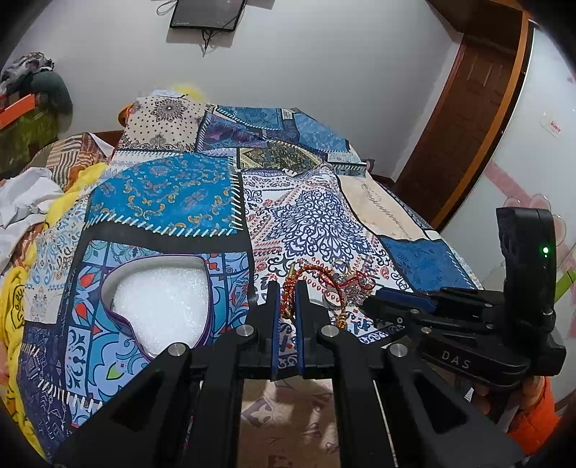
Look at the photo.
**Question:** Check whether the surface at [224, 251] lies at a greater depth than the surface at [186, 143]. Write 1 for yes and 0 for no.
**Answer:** 0

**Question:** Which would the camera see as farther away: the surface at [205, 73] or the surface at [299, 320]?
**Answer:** The surface at [205, 73].

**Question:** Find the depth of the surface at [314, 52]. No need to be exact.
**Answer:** 113 cm.

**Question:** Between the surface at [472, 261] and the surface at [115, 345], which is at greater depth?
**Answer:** The surface at [472, 261].

